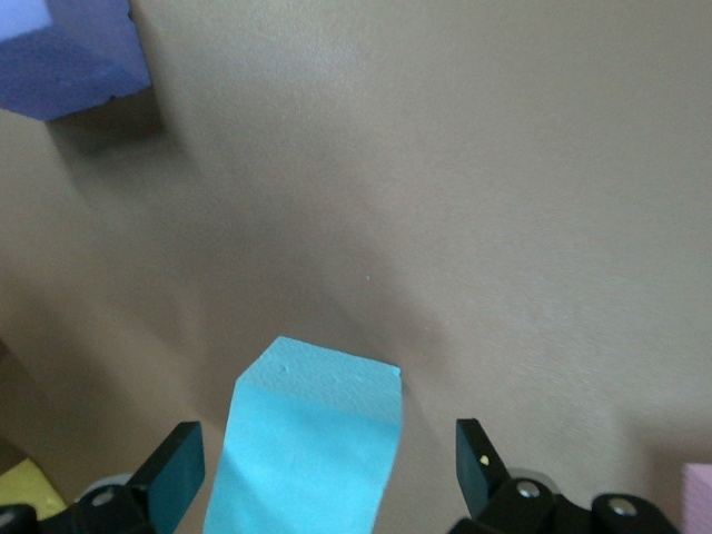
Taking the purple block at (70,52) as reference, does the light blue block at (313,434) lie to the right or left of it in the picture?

right

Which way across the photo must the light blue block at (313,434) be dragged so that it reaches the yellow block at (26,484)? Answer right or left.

left

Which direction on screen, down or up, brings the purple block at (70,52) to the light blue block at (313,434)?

down

